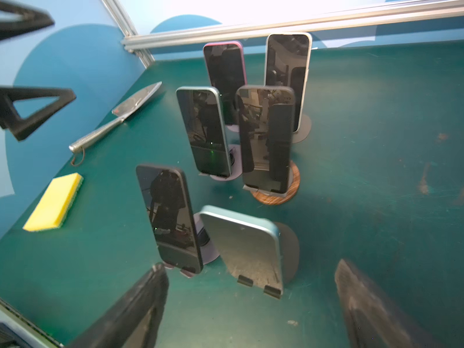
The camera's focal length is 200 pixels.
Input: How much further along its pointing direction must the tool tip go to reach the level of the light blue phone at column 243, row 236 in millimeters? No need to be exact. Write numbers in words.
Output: fifty-nine millimetres
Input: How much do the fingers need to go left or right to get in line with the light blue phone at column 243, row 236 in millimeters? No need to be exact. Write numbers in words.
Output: left: two millimetres
